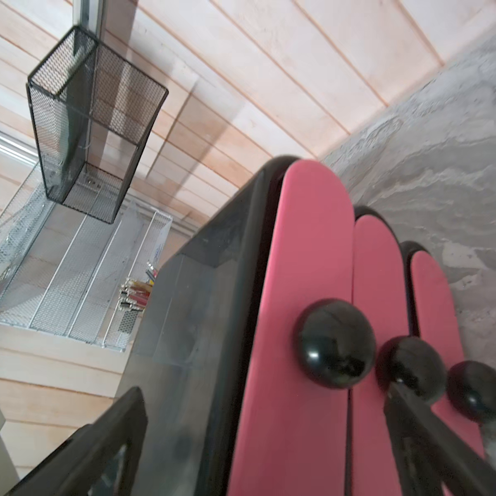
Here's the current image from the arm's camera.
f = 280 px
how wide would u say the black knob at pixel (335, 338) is About 3 centimetres.
